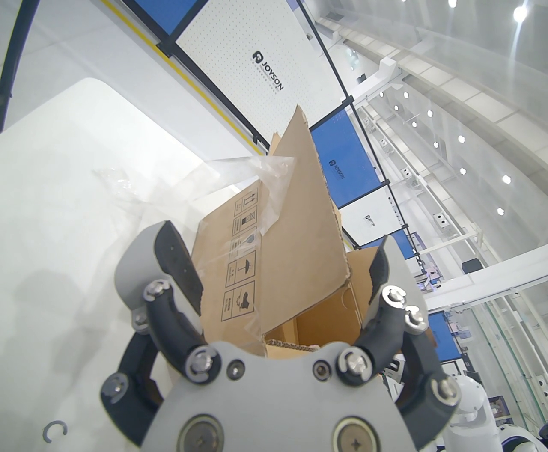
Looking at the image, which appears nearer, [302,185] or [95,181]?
[302,185]

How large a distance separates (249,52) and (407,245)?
4.119m

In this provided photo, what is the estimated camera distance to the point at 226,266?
0.262 metres

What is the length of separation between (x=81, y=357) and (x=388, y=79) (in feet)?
22.496

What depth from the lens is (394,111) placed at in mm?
6100

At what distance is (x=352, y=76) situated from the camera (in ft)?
17.340

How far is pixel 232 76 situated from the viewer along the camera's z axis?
75.51 inches

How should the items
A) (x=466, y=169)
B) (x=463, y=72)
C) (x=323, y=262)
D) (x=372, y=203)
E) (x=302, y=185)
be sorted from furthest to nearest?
1. (x=466, y=169)
2. (x=463, y=72)
3. (x=372, y=203)
4. (x=302, y=185)
5. (x=323, y=262)

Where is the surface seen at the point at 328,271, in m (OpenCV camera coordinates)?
(0.029, 0.026, 0.118)

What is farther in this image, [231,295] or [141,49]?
[141,49]

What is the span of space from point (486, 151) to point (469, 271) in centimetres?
276.4

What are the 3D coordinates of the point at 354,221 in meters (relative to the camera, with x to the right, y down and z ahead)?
(1.358, -0.085, 3.656)

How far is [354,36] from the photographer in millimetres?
5314

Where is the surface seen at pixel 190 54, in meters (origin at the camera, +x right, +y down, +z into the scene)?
(-0.798, -1.553, 1.755)

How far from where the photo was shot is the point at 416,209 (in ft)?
19.403

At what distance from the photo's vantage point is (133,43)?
4.684ft

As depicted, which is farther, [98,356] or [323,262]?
[98,356]

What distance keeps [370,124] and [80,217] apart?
283.39 inches

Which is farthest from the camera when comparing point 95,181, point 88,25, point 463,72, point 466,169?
point 466,169

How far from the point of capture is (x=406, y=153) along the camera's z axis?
606.4cm

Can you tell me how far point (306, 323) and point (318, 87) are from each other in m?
2.301

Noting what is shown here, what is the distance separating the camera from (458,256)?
508.1 centimetres

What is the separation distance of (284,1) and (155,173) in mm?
2099
